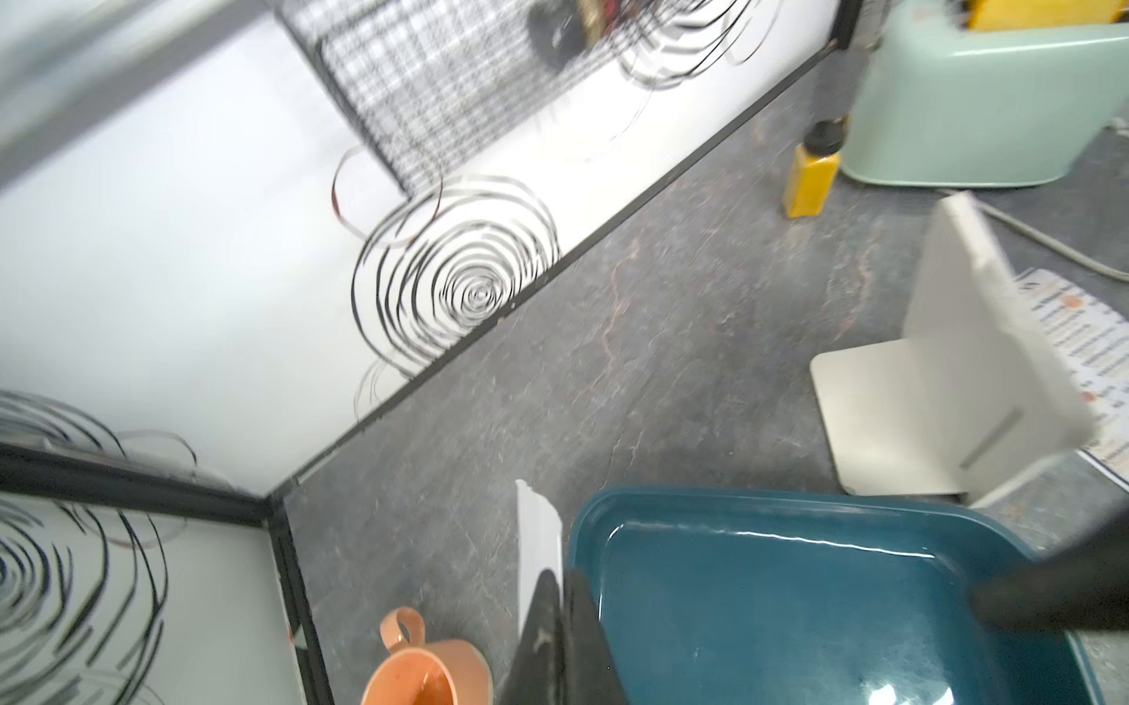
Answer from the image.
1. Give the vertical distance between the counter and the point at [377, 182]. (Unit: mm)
Its height is 223 millimeters.
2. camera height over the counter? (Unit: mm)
The camera is at 459 millimeters.
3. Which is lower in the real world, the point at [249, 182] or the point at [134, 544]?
The point at [134, 544] is lower.
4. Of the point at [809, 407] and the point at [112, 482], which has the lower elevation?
It's the point at [809, 407].
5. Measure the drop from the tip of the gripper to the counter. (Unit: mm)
The tips are 354 millimeters up.
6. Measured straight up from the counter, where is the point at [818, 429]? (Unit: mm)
It's 0 millimeters up.
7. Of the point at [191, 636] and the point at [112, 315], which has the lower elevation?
It's the point at [191, 636].
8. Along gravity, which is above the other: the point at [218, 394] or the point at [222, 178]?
The point at [222, 178] is higher.
